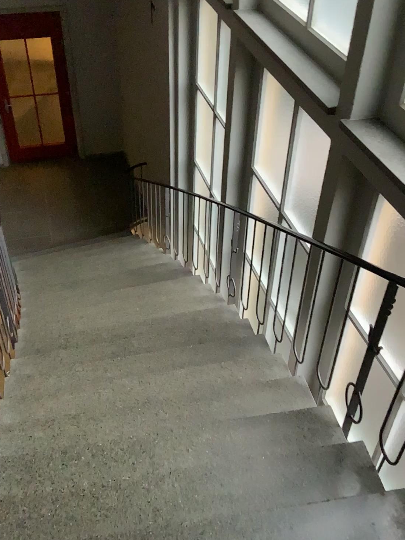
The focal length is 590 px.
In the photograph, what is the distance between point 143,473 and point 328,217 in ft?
5.27

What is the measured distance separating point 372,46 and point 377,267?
43.4 inches

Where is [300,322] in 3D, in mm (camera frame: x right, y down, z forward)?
(520, 276, 3105)

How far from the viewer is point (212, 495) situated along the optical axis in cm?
219

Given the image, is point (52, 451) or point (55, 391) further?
point (55, 391)

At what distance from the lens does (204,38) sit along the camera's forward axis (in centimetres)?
488

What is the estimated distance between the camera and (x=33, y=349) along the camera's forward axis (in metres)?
3.94

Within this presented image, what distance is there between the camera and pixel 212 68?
15.6ft

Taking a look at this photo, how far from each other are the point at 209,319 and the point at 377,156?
208 centimetres

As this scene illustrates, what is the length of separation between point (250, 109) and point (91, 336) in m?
2.02

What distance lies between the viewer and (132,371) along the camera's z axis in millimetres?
3440

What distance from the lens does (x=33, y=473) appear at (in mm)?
2419

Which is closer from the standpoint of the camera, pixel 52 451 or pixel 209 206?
pixel 52 451

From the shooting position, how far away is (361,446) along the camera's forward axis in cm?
247

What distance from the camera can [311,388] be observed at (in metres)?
3.10

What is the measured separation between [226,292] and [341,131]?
2052mm

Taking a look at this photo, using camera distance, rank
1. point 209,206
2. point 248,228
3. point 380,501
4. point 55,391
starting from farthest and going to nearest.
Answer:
1. point 209,206
2. point 248,228
3. point 55,391
4. point 380,501

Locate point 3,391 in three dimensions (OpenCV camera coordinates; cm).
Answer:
(-112, 68, 333)

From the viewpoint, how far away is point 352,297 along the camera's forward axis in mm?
3227

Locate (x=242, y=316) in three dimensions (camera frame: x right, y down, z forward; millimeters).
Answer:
(291, 338, 4249)

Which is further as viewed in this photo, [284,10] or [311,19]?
[284,10]

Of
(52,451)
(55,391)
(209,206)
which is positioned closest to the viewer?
(52,451)

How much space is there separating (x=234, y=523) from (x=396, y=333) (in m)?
1.32
